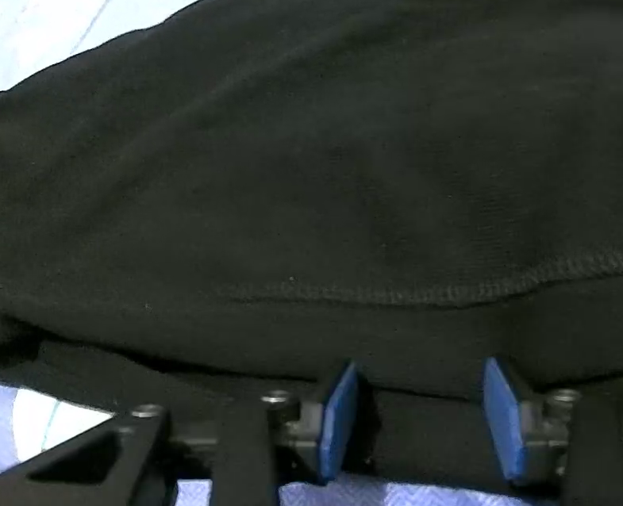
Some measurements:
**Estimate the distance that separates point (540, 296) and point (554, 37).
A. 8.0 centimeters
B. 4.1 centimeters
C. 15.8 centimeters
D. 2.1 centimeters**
A

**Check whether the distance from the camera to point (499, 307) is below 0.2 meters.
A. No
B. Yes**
B

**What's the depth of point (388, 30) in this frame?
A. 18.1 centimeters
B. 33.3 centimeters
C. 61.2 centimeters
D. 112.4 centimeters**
A

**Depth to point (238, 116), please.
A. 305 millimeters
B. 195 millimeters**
B

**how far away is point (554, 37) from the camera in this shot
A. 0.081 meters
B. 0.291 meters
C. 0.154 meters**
C

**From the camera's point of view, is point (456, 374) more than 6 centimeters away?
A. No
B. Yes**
B

